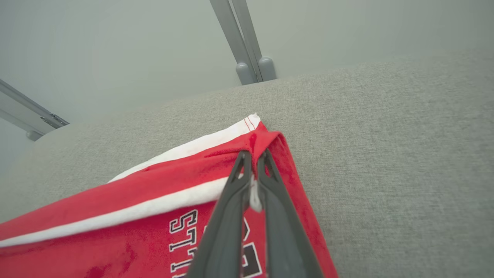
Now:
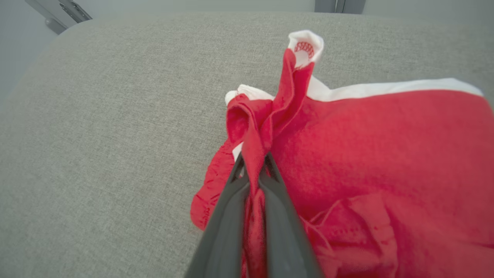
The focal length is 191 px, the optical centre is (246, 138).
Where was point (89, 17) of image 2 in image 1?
[67, 122]
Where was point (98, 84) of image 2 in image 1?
[48, 181]
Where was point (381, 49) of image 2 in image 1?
[239, 108]
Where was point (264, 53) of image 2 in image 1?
[163, 129]
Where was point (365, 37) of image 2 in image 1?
[231, 102]
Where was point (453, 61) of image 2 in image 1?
[285, 102]
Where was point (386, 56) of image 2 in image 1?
[241, 112]
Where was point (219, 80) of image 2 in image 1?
[129, 157]
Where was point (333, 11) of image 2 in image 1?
[254, 78]
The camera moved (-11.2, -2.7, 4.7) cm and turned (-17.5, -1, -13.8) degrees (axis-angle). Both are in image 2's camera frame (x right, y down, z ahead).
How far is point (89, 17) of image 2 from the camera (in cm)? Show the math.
Match in image 1: (67, 122)
Lens distortion: too large to triangulate
Depth ≈ 80.7 cm
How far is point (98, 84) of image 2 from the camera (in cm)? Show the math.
Match in image 1: (48, 181)
Lens distortion: too large to triangulate
Depth ≈ 23.4 cm
